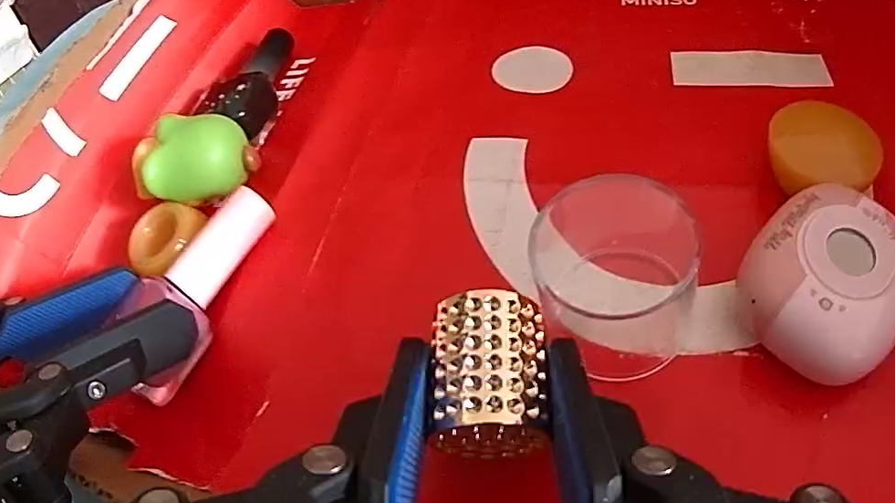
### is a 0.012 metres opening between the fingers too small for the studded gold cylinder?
yes

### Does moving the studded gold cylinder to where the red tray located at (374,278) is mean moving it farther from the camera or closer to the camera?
farther

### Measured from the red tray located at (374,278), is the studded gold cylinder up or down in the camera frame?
down

